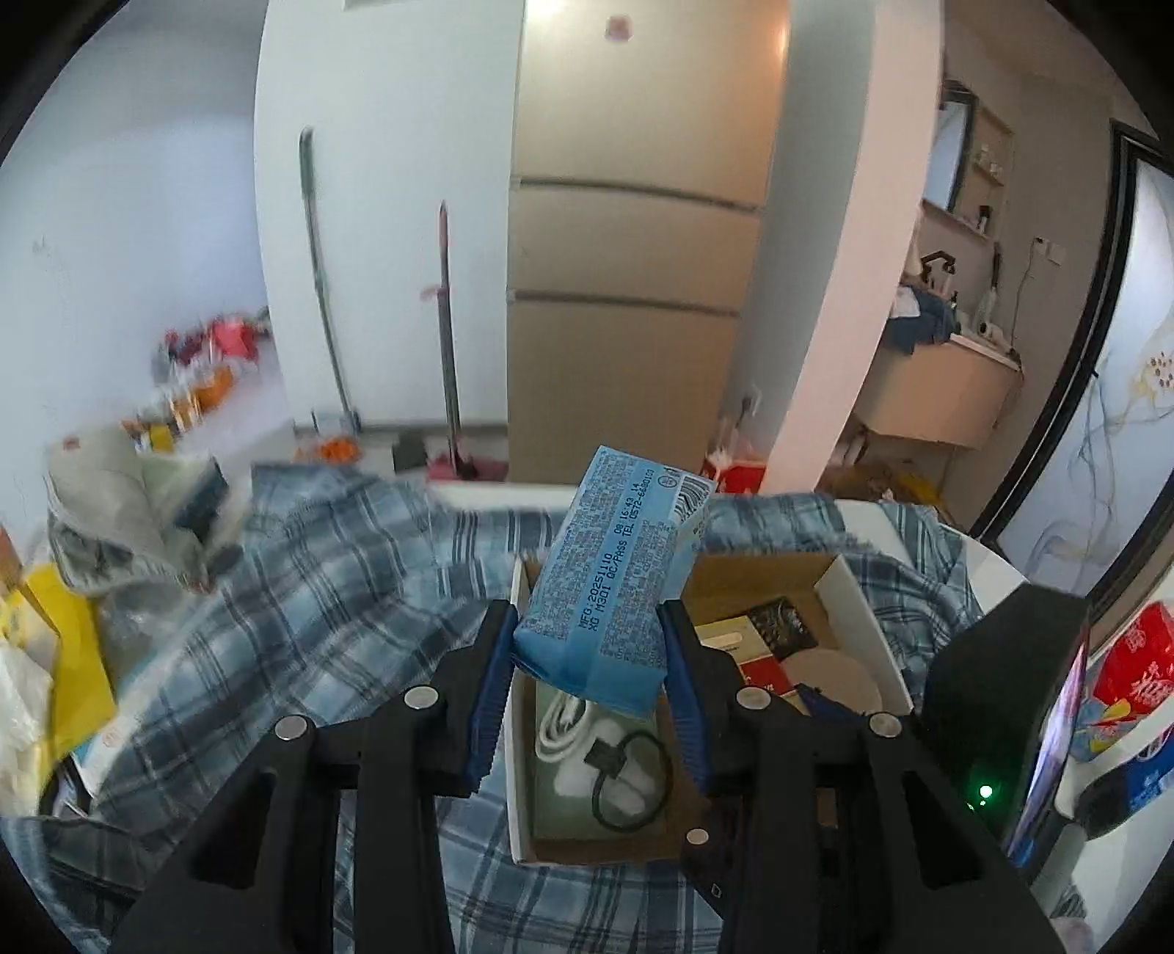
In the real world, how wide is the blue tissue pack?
0.036 m
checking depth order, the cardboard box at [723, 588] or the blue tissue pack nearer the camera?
the blue tissue pack
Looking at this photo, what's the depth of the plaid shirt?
0.278 m
